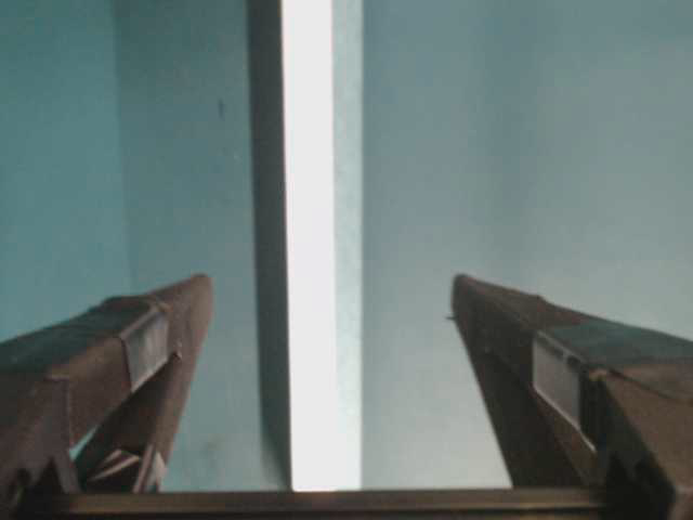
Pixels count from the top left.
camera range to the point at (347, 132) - 26 cm
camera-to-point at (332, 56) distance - 25 cm
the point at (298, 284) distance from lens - 26 cm
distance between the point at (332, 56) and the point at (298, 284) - 8 cm
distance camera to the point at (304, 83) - 25 cm
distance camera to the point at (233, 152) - 26 cm
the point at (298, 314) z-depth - 26 cm
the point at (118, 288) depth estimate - 27 cm
